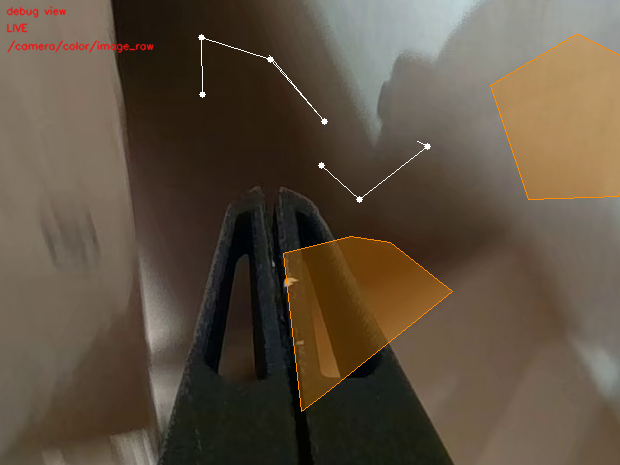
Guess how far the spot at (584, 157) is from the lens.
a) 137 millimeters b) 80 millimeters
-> a) 137 millimeters
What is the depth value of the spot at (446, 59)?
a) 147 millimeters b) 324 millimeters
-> a) 147 millimeters
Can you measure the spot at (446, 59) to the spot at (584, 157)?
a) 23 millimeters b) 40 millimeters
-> b) 40 millimeters
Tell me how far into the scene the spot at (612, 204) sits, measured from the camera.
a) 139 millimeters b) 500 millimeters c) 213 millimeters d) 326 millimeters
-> a) 139 millimeters
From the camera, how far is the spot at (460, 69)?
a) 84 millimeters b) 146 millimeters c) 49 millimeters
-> b) 146 millimeters
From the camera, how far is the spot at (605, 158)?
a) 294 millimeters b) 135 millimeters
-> b) 135 millimeters
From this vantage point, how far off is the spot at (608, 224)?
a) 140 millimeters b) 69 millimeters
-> a) 140 millimeters
